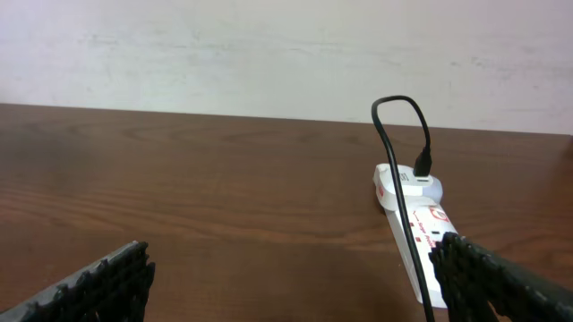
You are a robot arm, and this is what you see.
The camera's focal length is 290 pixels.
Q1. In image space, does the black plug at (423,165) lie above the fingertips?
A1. Yes.

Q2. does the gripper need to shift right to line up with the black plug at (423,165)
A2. yes

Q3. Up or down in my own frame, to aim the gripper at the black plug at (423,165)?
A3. Down.

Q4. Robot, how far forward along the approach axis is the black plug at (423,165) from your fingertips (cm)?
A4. 23.2 centimetres forward.

